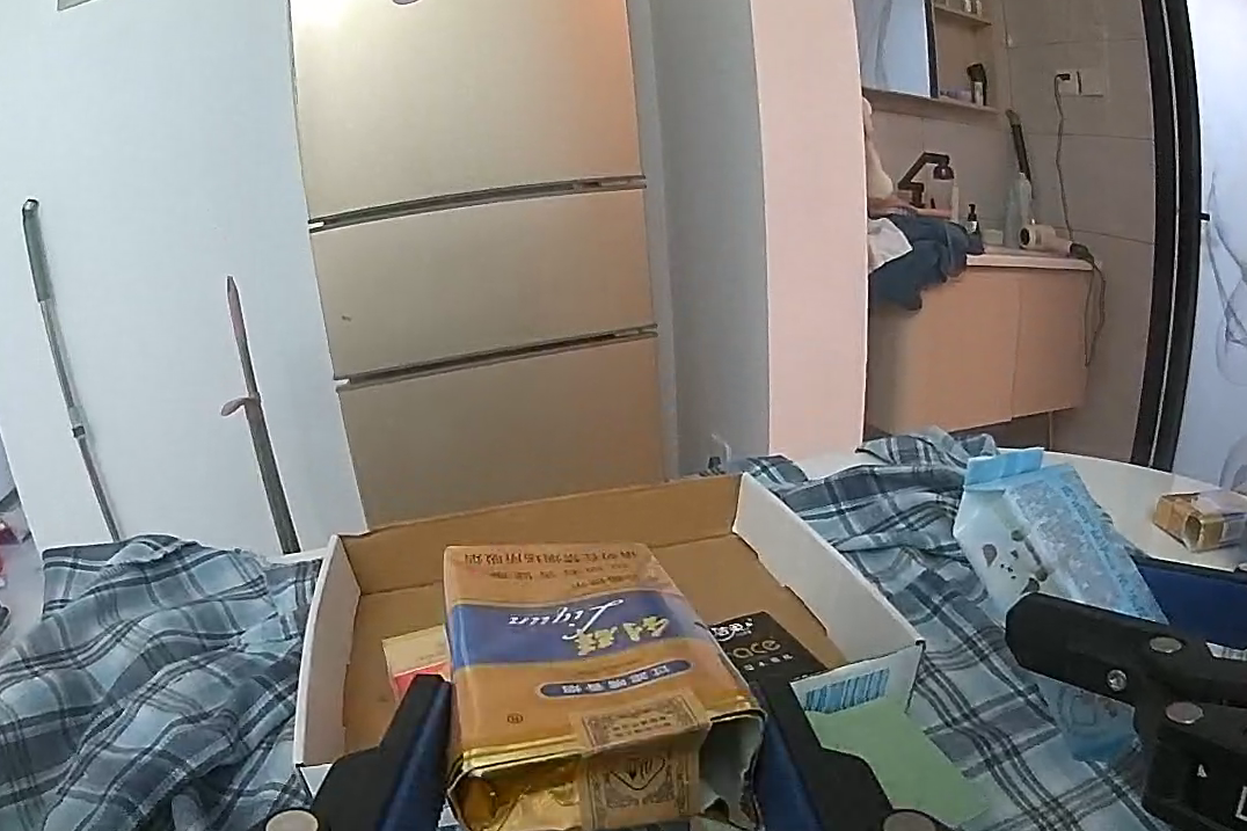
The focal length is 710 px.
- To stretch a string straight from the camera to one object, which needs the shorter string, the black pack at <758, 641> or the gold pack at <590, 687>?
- The gold pack.
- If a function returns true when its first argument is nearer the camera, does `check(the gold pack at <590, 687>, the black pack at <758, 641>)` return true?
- Yes.
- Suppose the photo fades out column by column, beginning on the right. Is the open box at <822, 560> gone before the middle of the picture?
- Yes.
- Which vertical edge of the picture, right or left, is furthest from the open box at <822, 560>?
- Left.
